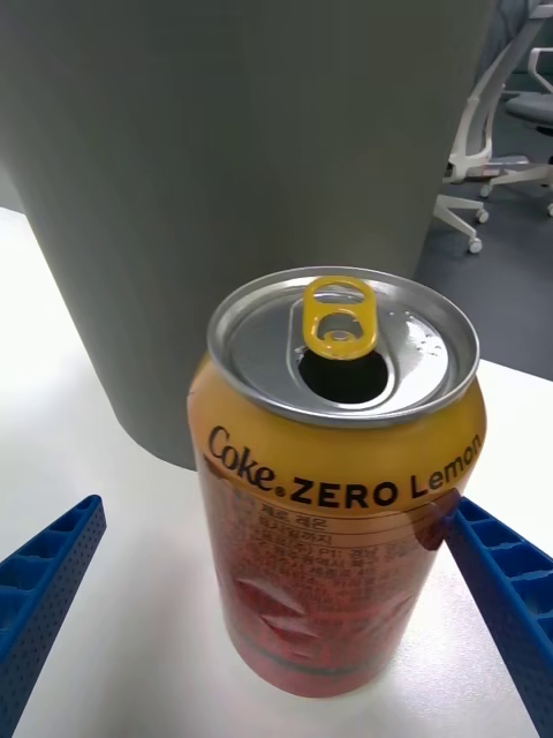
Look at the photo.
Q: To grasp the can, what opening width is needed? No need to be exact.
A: 0.06 m
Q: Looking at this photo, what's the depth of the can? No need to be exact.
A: 0.08 m
